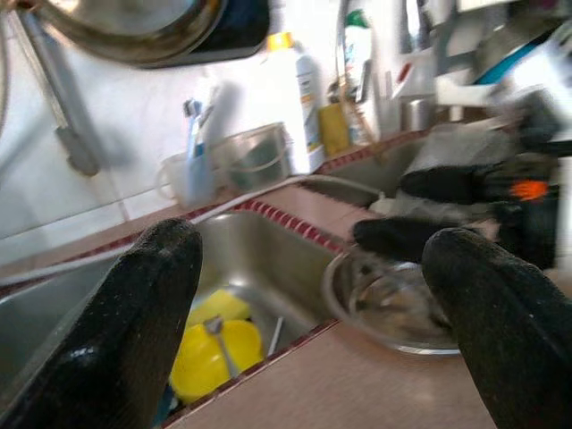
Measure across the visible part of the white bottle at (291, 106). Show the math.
True size ≈ 22.5 cm
Edge pixels: (282, 33), (300, 173)
Size in pixels = √((300 − 282)² + (173 − 33)²) = 141 px
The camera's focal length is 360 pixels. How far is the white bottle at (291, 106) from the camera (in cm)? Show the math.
Distance from the camera = focal length × true size ÷ size in pixels = 360 × 22.5 ÷ 141 = 57.4 cm
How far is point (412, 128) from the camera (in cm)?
78.7
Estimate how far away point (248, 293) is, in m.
0.568
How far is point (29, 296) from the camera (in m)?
0.448
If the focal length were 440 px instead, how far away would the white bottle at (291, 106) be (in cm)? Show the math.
Distance from the camera = focal length × true size ÷ size in pixels = 440 × 22.5 ÷ 141 = 70.2 cm
